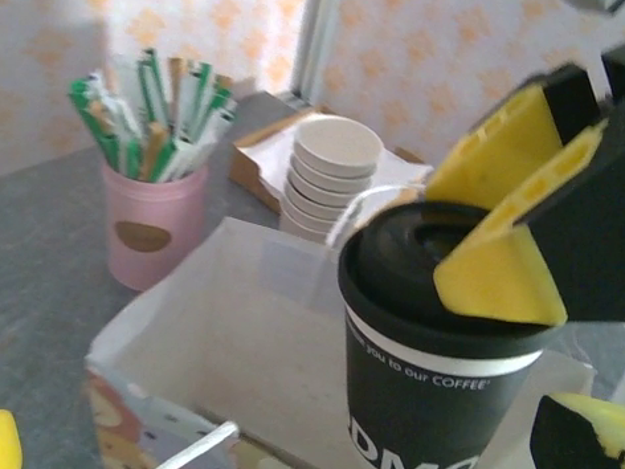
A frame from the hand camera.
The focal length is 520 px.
The estimated depth of the takeout coffee near (432, 398) from the camera is 7.9 inches.
Looking through the camera, pixel (266, 274) is about 12.2 inches away.
The actual distance between pixel (427, 60) and the takeout coffee near (432, 398) is close to 29.2 inches.
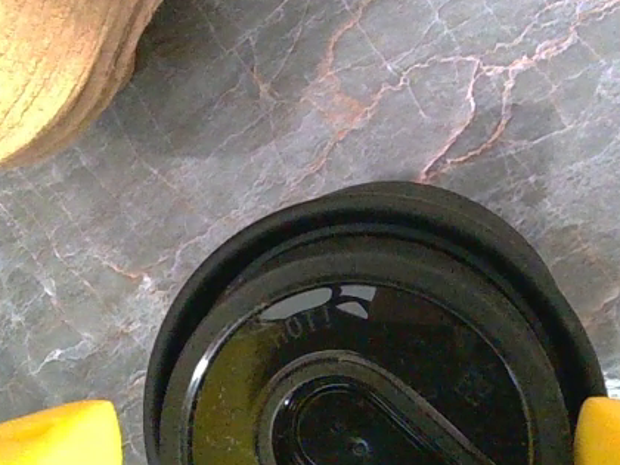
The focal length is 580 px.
The estimated depth of the lid near (307, 288) from the camera is 3.7 inches.
Looking through the camera, pixel (322, 325) is about 3.7 inches away.
The actual distance between pixel (357, 400) and the lid near (307, 288) is close to 0.8 inches.
